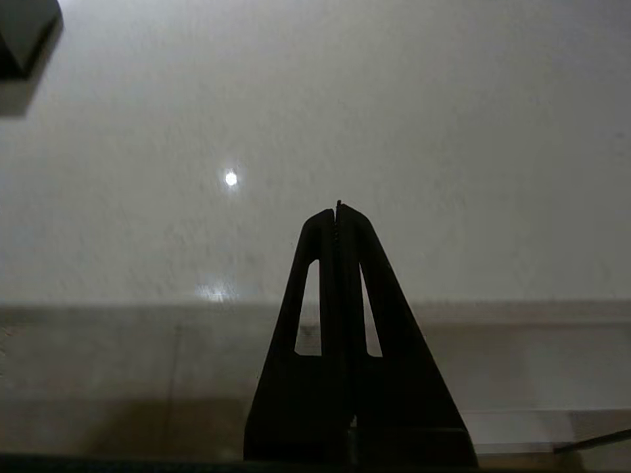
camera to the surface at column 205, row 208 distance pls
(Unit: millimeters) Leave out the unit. 331
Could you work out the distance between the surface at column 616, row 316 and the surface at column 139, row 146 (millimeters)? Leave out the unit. 395
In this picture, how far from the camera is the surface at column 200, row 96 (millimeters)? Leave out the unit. 396
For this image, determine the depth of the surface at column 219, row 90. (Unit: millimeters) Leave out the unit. 401
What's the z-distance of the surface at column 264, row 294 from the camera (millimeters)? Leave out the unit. 295
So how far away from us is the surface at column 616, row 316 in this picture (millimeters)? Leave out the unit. 304
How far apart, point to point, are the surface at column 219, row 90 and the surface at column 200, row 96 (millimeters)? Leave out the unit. 20
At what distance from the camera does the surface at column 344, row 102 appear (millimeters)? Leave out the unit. 394
